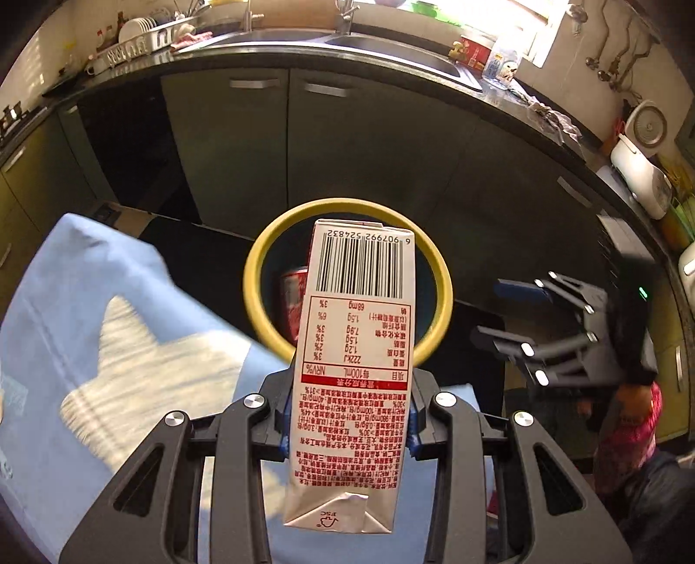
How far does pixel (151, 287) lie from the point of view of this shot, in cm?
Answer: 20.1
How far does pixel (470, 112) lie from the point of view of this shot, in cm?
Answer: 40.6
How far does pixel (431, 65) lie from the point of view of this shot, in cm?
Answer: 59.4
